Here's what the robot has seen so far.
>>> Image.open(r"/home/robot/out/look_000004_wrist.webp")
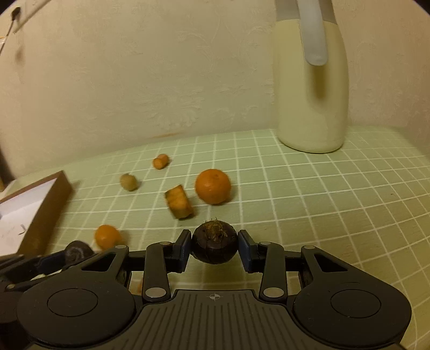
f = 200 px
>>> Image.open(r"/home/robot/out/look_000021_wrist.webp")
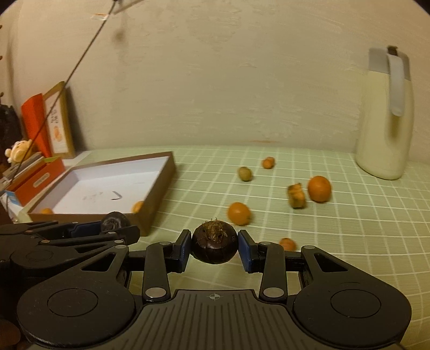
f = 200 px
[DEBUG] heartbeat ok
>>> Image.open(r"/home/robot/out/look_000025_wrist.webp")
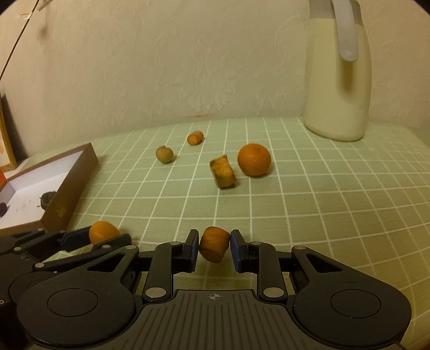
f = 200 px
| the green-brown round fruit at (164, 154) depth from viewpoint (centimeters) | 29.6 |
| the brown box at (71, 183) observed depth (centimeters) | 25.1 |
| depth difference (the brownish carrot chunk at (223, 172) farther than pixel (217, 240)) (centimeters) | 10.1 |
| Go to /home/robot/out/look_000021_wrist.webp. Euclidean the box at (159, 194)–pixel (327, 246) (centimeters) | 27.7 |
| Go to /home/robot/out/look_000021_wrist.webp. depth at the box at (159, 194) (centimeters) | 34.2 |
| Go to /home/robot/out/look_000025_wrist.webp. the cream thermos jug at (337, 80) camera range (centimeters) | 23.8 |
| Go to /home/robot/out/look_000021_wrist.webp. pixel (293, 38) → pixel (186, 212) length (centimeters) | 44.1 |
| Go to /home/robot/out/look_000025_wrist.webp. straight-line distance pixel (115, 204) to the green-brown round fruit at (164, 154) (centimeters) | 10.4 |
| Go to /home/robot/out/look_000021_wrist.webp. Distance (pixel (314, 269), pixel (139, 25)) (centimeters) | 66.1 |
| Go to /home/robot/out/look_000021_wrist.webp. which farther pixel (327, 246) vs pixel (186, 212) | pixel (186, 212) |
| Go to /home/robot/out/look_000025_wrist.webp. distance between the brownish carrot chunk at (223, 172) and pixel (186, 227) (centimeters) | 7.2 |
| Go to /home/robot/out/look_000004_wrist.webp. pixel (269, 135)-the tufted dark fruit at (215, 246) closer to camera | tufted dark fruit at (215, 246) |
